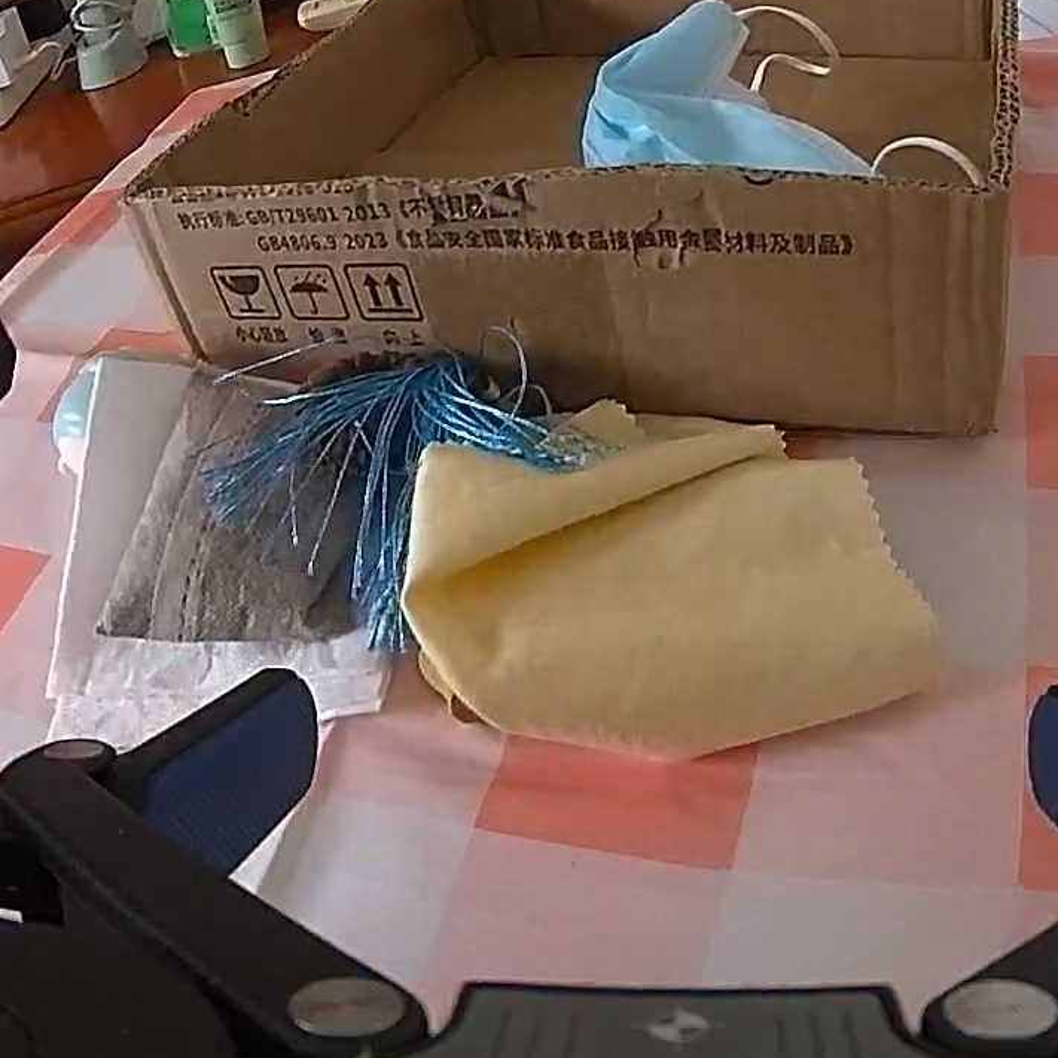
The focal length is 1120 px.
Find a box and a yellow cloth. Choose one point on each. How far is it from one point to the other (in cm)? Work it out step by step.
Box: pixel (404, 191), depth: about 27.5 cm
Yellow cloth: pixel (685, 594), depth: about 22.1 cm
Gap across the image: about 11.8 cm
Depth gap = 27.5 - 22.1 = 5.4 cm
Total distance = sqrt(gap across the image^2 + depth gap^2) = sqrt(11.8^2 + 5.4^2) = 13.0 cm
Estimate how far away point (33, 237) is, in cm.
65.6
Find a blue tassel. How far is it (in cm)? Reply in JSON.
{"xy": [362, 426], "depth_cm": 26.9}
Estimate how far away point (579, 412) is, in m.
0.31
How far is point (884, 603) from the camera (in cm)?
22.1
